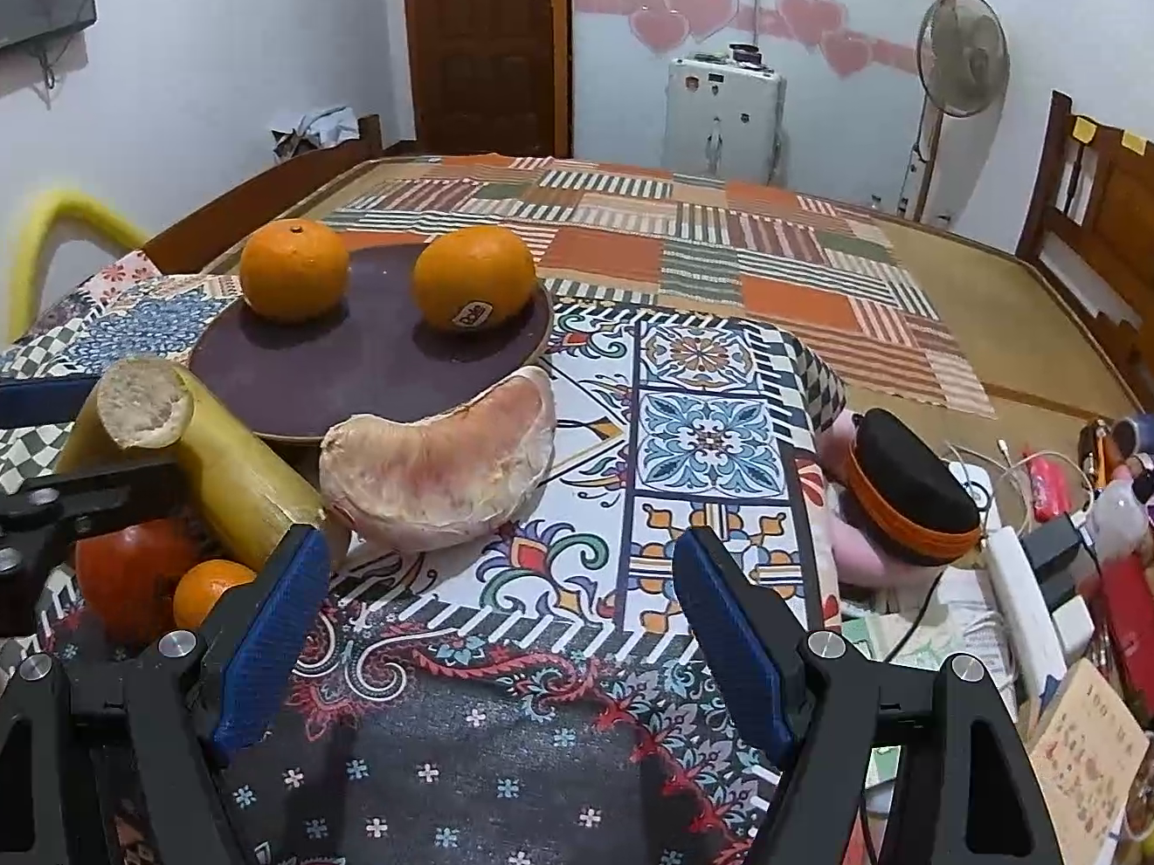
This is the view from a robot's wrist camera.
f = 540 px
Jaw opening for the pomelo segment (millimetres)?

Around 46 mm across.

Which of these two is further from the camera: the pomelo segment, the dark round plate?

the dark round plate

